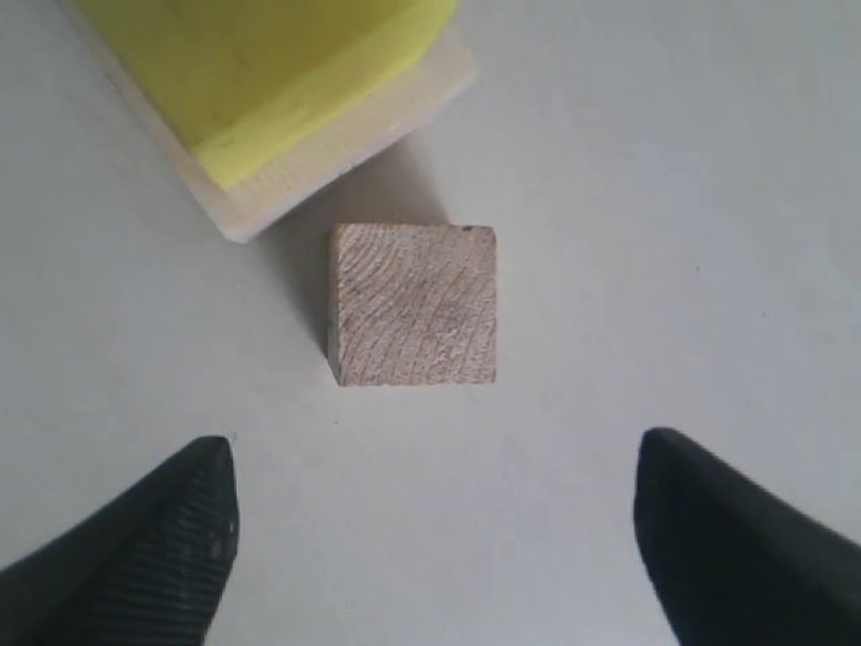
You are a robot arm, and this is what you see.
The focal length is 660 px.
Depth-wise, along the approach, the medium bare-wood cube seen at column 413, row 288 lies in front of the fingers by 8.7 cm.
